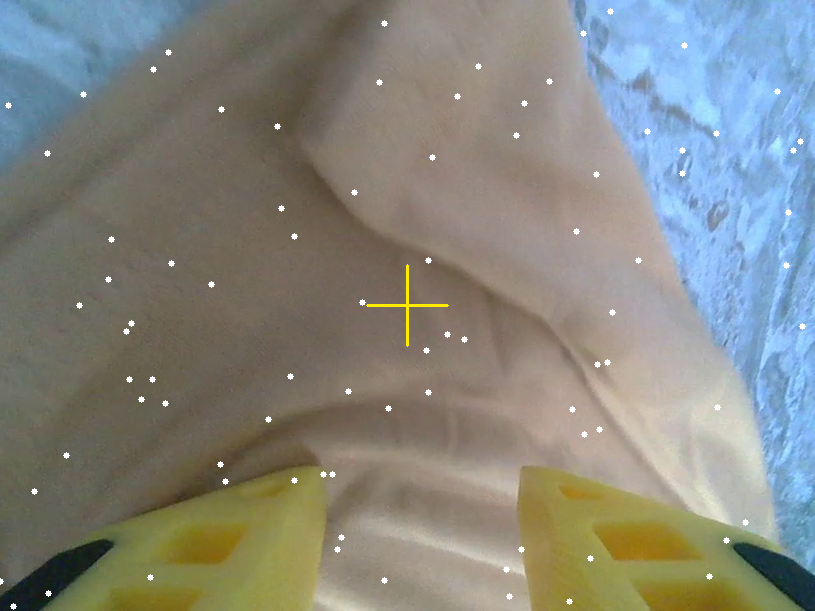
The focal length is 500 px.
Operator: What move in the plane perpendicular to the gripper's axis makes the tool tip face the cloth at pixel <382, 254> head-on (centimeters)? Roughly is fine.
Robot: 1 to the left, 4 up
